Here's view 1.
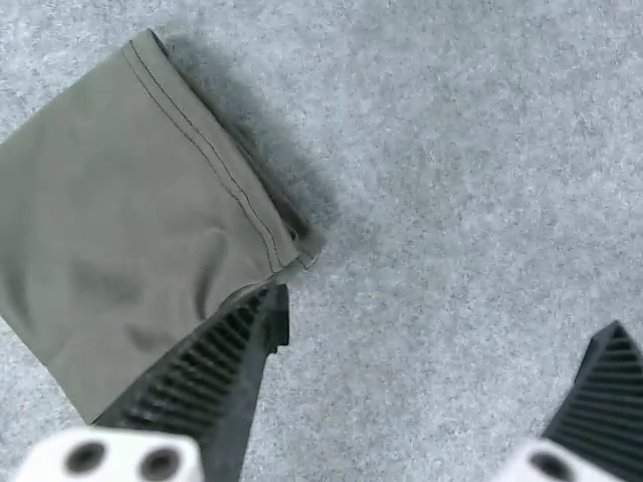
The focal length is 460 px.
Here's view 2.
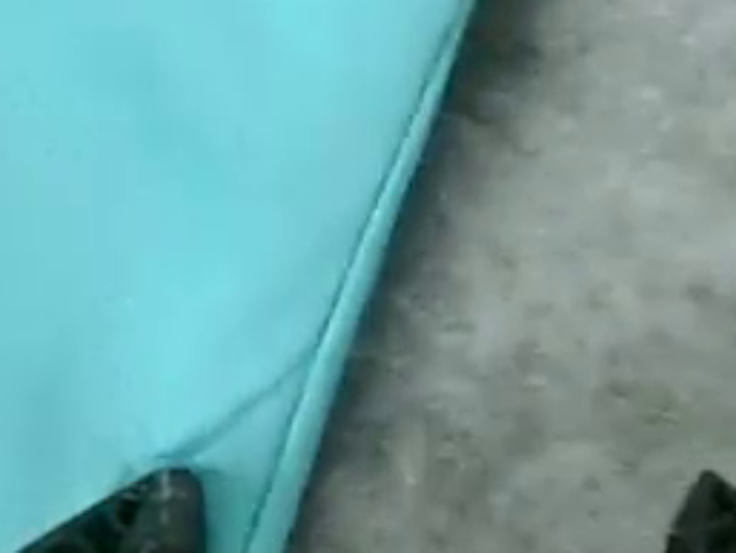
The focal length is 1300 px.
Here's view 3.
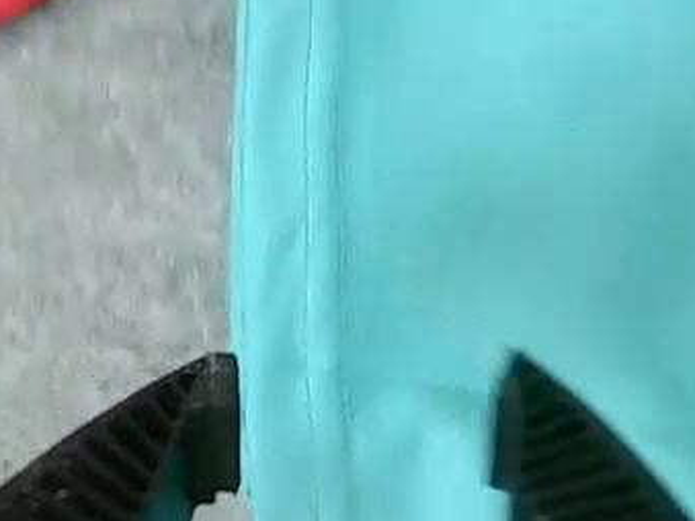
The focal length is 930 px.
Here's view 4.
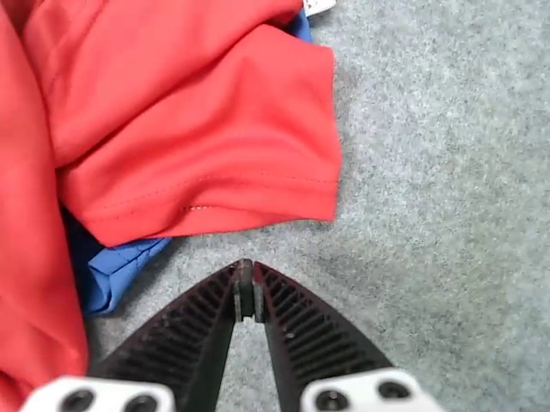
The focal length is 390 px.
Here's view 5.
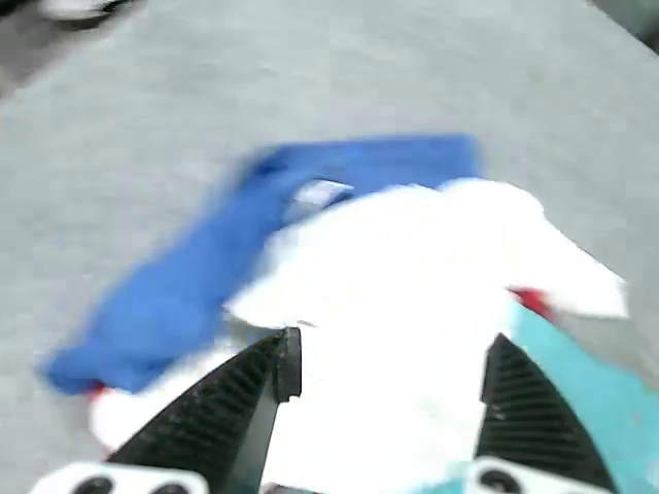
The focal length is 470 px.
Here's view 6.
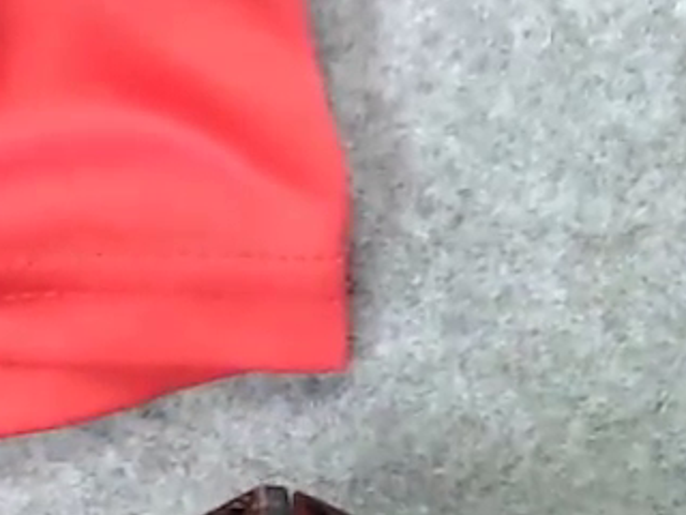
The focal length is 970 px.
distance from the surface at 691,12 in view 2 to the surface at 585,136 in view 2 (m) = 0.018
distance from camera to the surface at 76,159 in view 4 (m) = 0.141
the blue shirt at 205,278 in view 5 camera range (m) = 0.289
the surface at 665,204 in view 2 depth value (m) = 0.152
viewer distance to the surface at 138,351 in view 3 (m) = 0.185
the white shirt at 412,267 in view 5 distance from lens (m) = 0.295
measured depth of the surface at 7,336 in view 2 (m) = 0.143
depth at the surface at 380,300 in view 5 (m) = 0.291
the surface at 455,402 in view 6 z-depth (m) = 0.146
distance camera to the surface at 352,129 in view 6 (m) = 0.150
